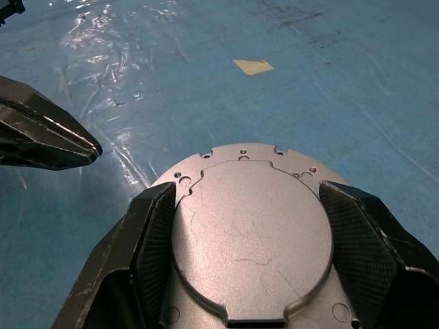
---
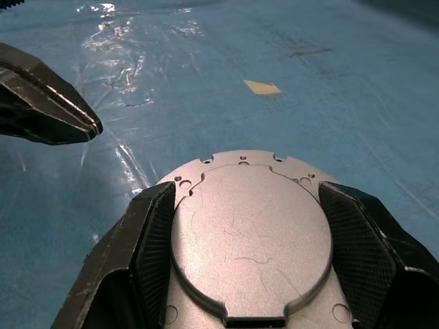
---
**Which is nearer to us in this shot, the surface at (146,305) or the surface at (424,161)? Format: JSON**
{"result": "surface at (146,305)"}

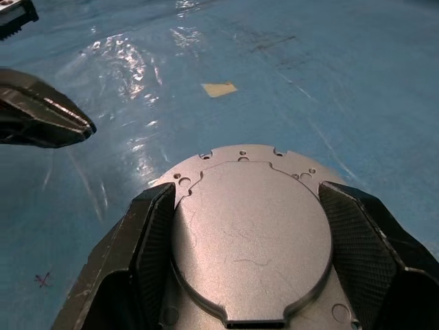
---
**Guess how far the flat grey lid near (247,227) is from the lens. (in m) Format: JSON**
{"result_m": 0.088}

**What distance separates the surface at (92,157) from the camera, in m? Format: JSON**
{"result_m": 0.206}

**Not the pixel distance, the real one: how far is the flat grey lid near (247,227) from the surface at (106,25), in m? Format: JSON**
{"result_m": 0.451}

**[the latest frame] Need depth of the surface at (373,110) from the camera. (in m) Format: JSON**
{"result_m": 0.198}

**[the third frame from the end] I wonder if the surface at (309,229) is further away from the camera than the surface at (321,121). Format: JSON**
{"result": false}

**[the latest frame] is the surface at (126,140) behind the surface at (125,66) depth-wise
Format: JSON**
{"result": false}

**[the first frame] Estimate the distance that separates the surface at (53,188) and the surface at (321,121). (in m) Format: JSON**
{"result_m": 0.180}

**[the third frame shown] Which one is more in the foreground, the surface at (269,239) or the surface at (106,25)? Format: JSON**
{"result": "surface at (269,239)"}

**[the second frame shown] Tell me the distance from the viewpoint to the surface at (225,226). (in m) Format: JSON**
{"result_m": 0.089}

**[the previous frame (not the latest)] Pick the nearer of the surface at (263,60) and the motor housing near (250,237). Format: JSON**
{"result": "motor housing near (250,237)"}

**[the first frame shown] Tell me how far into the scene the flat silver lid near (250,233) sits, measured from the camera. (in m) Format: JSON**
{"result_m": 0.086}

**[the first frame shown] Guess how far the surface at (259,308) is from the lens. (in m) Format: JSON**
{"result_m": 0.070}

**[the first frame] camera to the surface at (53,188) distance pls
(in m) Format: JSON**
{"result_m": 0.163}

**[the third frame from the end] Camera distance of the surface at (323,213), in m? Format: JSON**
{"result_m": 0.090}

